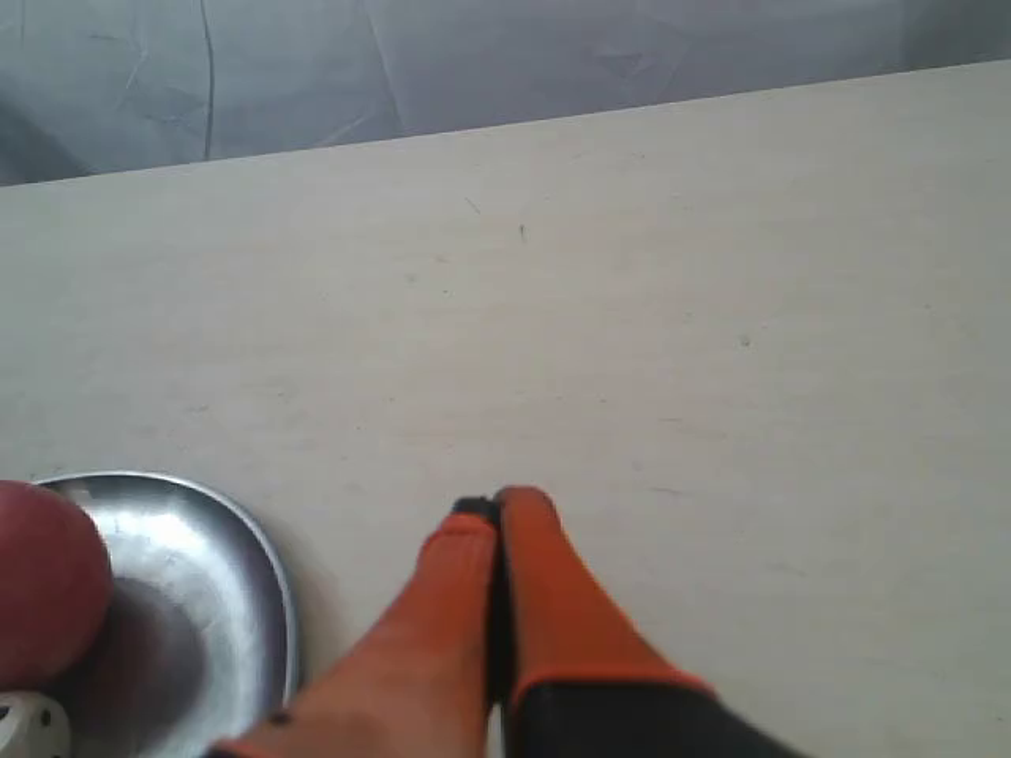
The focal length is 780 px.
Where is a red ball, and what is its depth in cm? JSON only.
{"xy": [40, 577], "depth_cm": 28.8}
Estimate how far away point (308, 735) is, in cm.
6.0
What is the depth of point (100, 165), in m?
0.90
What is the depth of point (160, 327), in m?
0.51
